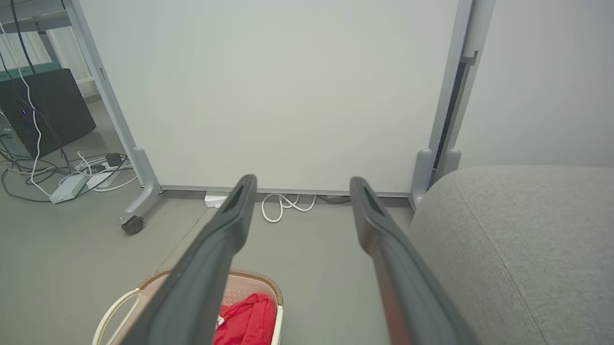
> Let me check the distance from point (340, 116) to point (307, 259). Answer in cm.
42.1 centimeters.
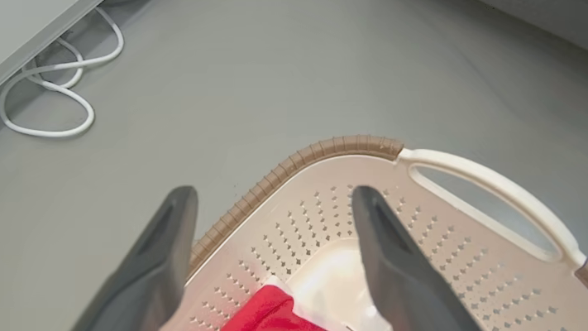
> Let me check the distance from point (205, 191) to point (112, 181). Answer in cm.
11.6 centimeters.
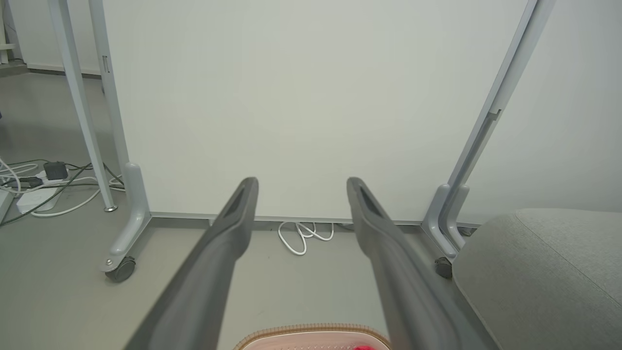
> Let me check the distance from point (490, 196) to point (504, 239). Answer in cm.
43.5 centimeters.
